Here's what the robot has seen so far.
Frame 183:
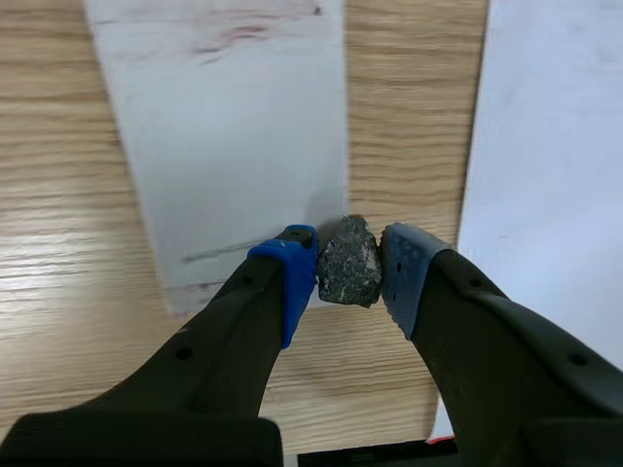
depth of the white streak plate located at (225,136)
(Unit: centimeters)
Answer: 10.3
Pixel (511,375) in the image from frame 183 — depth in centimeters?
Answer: 7.7
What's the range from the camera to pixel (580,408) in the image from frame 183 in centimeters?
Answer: 6.2
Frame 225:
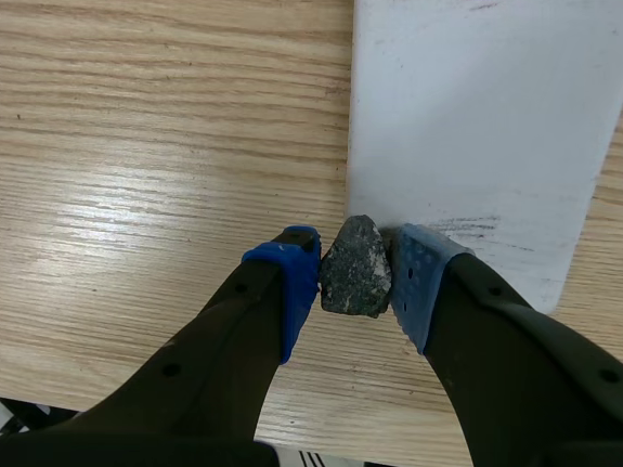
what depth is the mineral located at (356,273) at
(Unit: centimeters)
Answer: 12.6
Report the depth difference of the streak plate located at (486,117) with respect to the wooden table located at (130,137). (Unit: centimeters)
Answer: -3.1
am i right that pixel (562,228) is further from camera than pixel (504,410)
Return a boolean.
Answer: True
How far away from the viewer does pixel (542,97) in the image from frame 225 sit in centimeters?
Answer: 9.5
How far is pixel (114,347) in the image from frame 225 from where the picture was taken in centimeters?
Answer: 17.3
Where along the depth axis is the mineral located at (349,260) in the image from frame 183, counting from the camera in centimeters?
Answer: 12.7
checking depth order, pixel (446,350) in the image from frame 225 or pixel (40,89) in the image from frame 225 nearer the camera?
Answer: pixel (446,350) in the image from frame 225
